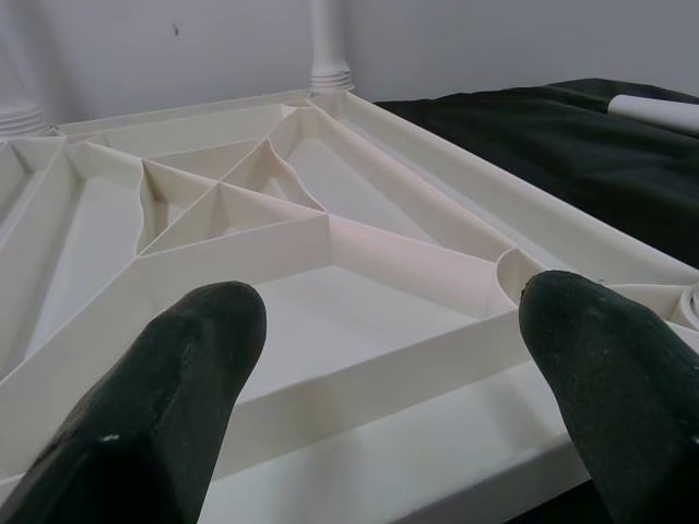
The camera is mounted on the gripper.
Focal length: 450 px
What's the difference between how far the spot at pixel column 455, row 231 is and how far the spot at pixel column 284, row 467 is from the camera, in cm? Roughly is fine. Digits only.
11
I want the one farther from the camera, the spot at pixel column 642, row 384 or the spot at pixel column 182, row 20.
spot at pixel column 182, row 20
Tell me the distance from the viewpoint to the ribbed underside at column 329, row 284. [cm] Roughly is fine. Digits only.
26
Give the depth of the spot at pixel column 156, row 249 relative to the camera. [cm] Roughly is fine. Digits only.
25
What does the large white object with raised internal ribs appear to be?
An upturned plastic table or stool
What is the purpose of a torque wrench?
A torque wrench is used to tighten a fastener to a specified torque.
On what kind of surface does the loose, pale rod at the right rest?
Dark fabric
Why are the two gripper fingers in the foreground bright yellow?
They are not yellow; they are very dark green or black.
